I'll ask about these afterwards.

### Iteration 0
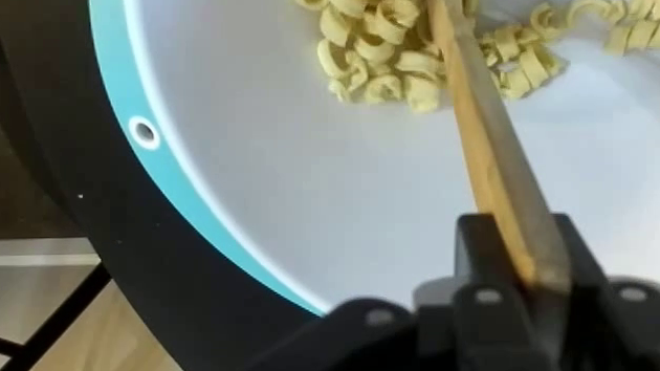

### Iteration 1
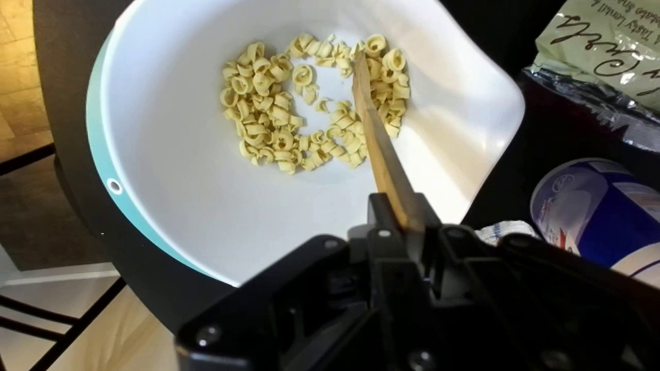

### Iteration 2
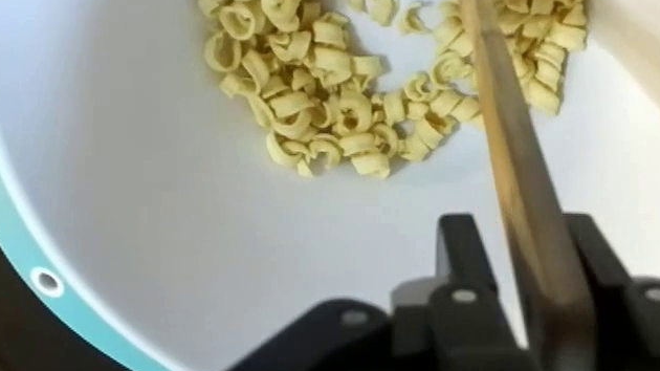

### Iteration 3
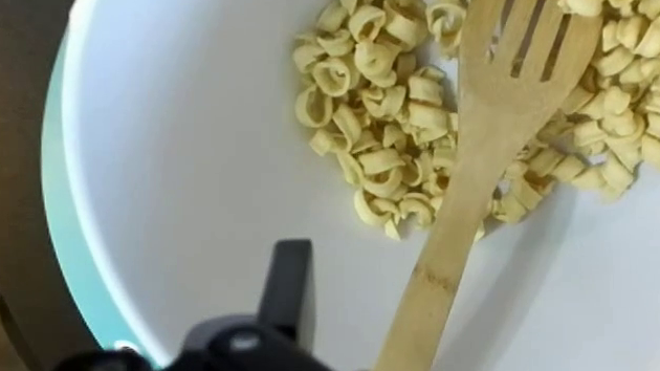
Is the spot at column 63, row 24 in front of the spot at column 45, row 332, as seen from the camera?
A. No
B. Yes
B.
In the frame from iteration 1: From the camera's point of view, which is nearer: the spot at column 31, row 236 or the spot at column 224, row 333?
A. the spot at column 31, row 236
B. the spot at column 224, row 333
B.
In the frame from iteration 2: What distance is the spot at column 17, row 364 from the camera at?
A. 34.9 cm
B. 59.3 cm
B.
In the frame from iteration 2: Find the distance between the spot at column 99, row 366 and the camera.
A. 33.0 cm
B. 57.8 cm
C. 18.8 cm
B.
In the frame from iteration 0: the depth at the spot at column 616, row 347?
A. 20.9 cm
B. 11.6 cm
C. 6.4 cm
B.
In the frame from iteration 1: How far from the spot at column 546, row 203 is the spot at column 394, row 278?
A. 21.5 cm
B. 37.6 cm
B.
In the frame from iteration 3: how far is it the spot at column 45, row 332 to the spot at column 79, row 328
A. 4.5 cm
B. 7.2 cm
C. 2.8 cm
C.
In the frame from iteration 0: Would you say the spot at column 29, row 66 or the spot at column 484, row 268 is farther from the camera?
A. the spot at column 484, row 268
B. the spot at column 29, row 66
B.
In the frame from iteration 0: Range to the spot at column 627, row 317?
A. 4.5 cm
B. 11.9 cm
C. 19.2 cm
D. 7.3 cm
B.
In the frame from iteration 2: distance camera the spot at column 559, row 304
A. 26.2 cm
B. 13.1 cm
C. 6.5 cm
B.
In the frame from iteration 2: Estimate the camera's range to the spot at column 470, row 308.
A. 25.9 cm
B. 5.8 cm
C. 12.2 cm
C.
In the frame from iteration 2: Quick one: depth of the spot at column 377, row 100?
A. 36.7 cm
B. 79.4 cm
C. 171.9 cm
A.
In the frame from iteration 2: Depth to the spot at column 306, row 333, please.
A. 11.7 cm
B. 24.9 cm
A.
